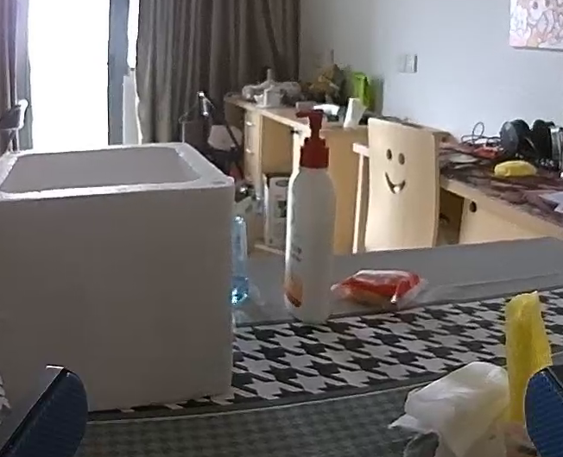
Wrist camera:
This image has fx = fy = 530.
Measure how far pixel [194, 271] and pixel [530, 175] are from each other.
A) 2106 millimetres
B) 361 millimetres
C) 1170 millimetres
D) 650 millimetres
C

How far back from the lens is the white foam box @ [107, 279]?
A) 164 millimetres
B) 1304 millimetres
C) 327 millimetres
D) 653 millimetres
C

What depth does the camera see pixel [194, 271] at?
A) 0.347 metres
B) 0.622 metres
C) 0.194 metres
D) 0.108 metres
A

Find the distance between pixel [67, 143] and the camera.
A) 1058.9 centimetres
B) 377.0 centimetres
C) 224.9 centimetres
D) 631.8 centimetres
B

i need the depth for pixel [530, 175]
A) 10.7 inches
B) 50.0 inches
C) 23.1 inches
B

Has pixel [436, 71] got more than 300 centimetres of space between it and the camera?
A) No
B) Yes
A

